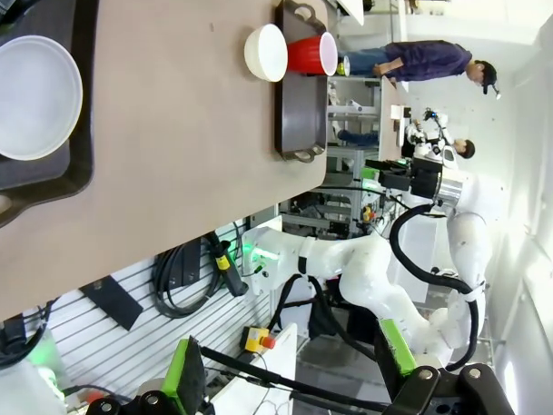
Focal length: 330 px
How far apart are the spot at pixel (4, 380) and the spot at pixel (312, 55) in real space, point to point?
about 837 mm

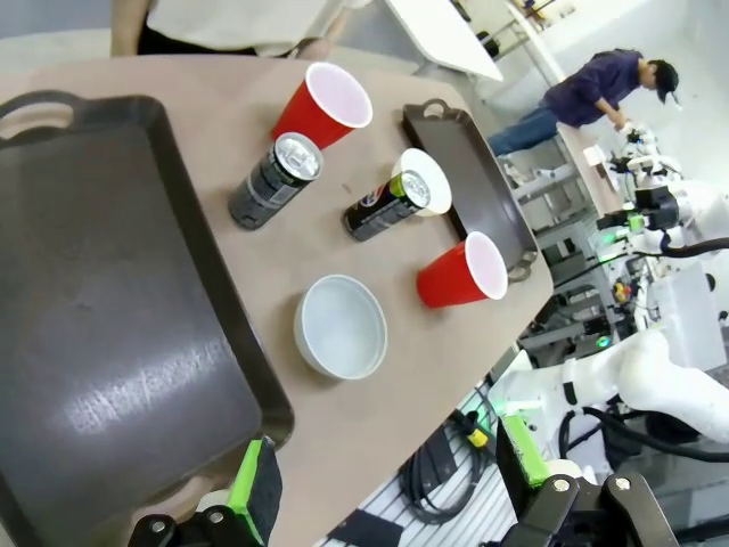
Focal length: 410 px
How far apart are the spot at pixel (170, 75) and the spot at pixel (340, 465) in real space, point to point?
about 511 mm

